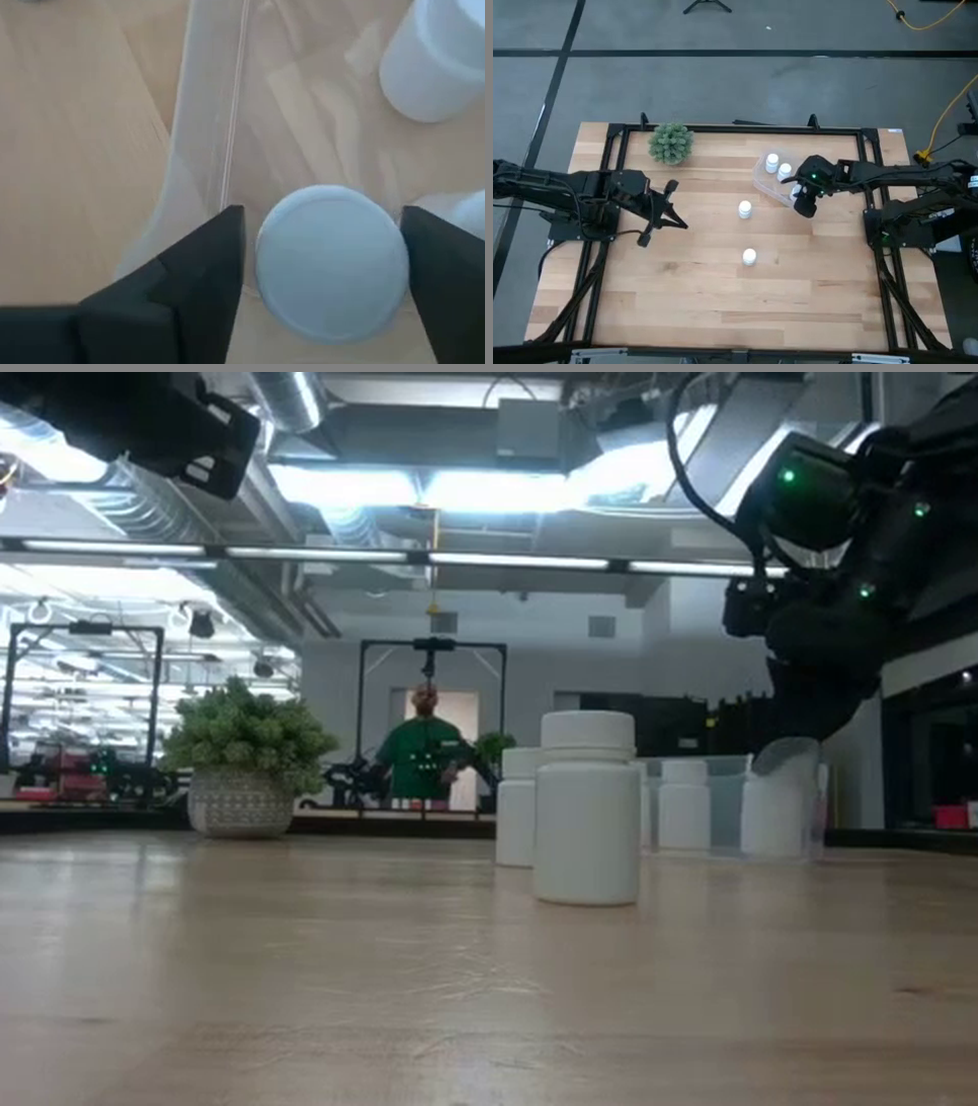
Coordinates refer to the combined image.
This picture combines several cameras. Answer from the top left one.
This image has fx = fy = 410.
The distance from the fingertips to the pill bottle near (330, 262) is 1.8 centimeters.
